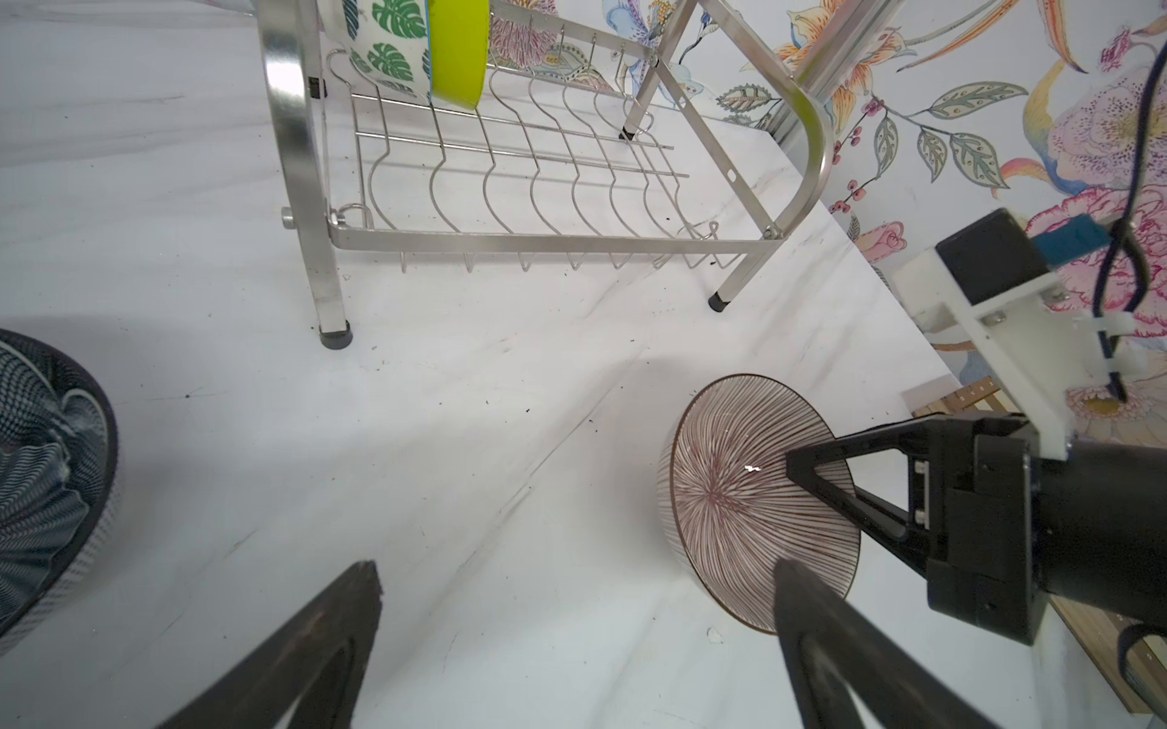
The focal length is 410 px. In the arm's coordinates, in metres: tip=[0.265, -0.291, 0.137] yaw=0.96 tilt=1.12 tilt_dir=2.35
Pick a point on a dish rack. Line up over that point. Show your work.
Dish rack: at (557, 143)
Spot straight below the gripper: (478, 631)
Offset right in the picture ≈ 0.027 m
Offset up in the picture ≈ 0.401 m
Picture right, in the arm's axes = (cos(yaw), sin(yaw)) = (cos(0.96), sin(0.96)) = (0.574, 0.819)
Picture up, in the arm's axes = (-sin(yaw), cos(yaw)) = (-0.819, 0.574)
Move = offset right × picture right + offset up × picture up = 0.027 × (0.574, 0.819) + 0.401 × (-0.819, 0.574) = (-0.313, 0.252) m
Target = tip + move = (0.265, -0.291) + (-0.313, 0.252) = (-0.048, -0.039) m
Length of the move = √((-0.313)² + 0.252²) = 0.402 m
Lined up before the move (within 0.02 m)? 0.402 ≥ 0.02, so no
